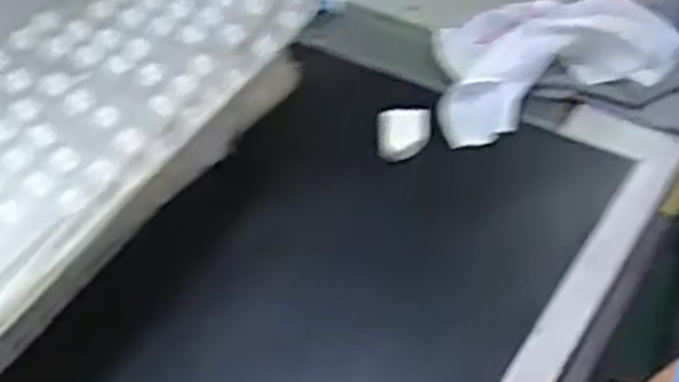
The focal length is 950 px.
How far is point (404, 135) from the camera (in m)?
0.616
